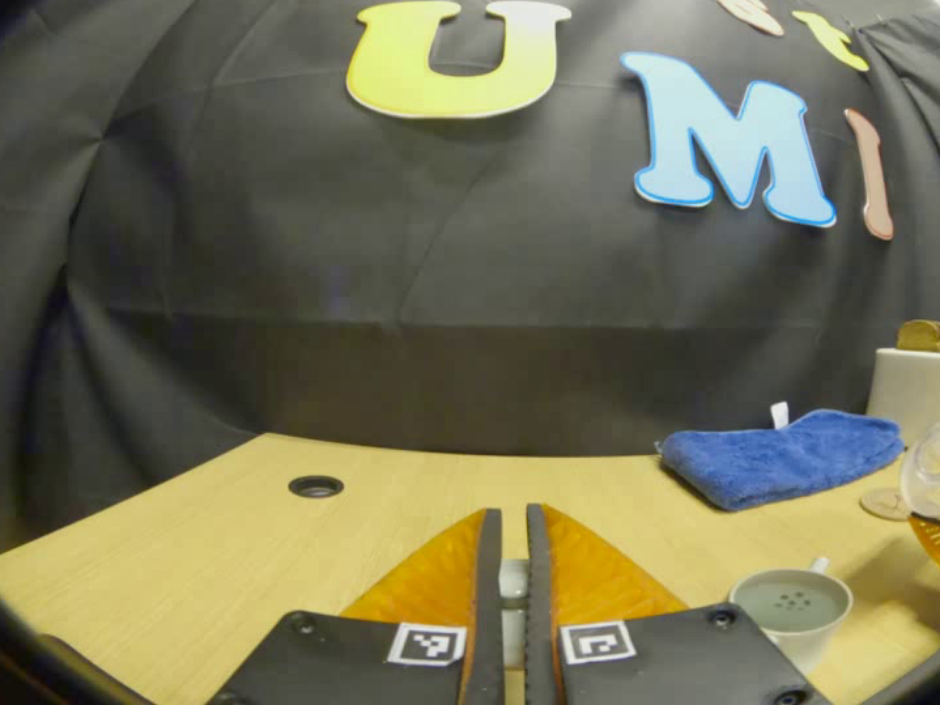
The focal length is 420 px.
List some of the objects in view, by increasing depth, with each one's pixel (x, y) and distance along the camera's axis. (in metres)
blue towel: [820, 450], 0.415 m
yellow letter U: [390, 72], 0.497 m
blue letter M: [683, 109], 0.533 m

